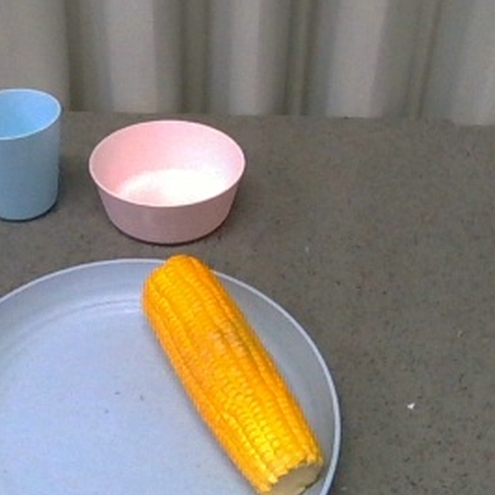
Looking through the camera, the corn at <237, 389> is about 37.8 cm away.
A grasp on the corn at <237, 389> requires a jaw opening of about 4.7 cm.
The span of the corn at <237, 389> along its longest direction is 15.1 cm.
